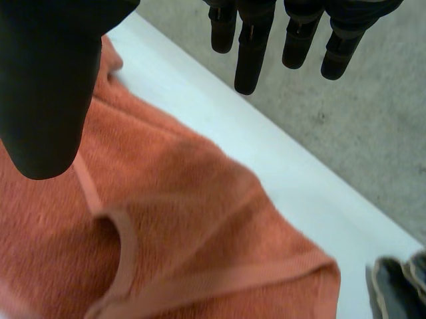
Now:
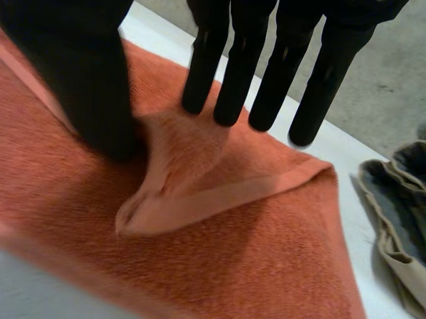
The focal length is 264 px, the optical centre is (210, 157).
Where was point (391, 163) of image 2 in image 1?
[409, 266]
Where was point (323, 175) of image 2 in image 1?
[325, 269]
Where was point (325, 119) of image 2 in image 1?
[358, 192]
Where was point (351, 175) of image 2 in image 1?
[367, 266]
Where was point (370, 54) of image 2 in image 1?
[412, 134]
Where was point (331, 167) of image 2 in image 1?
[333, 264]
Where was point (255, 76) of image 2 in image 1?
[291, 137]
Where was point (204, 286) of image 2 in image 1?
out of view
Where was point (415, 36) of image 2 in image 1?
out of view
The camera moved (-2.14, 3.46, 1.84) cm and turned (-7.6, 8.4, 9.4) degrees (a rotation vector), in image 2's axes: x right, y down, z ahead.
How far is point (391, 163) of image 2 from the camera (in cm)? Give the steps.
Match in image 1: (409, 266)
Lens distortion: small
With the camera's turn undone = (409, 266) rotated by (7.6, -8.4, -9.4) degrees = (359, 193)
Parallax in x = 359 - 391 = -32 px
Pixels from centre = 359 - 210 = 149 px
Depth = (focal length × move right - pixels from centre × move ahead) / parallax = (264 × (-2.14) - 149 × 1.84) / (-32) = (-564.96 - 274.16) / (-32) = -839.12 / (-32) = 26.2 cm
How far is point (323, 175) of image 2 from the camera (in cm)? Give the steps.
Match in image 1: (325, 269)
Lens distortion: small
With the camera's turn undone = (325, 269) rotated by (7.6, -8.4, -9.4) degrees = (290, 210)
Parallax in y = 210 - 175 = 35 px
Pixels from centre = 210 - 157 = 53 px
Depth = (focal length × move down - pixels from centre × move ahead) / parallax = (264 × 3.46 - 53 × 1.84) / 35 = (913.44 - 97.52) / 35 = 815.92 / 35 = 23.3 cm
